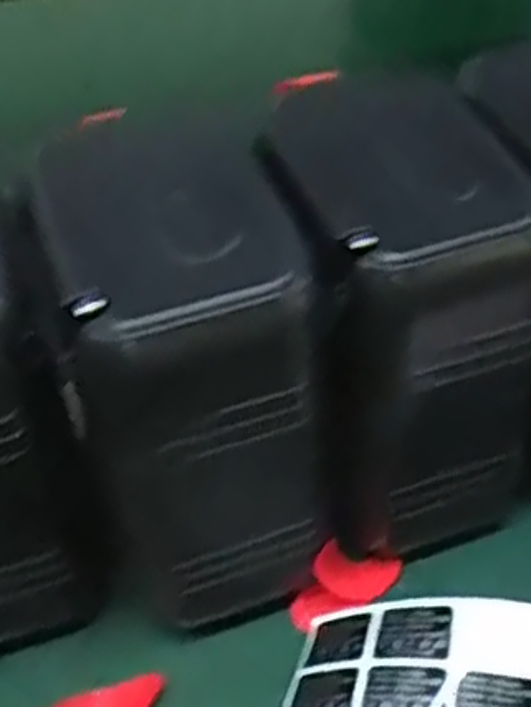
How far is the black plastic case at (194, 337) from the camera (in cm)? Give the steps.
Edges: (112, 110), (194, 630)
Physical size ≈ 18.3 cm
Size in pixels = √((194 − 112)² + (630 − 110)²) = 526 px
Focal length ≈ 1000 px
Distance from the camera = focal length × physical size ÷ size in pixels = 1000 × 18.3 ÷ 526 = 34.8 cm
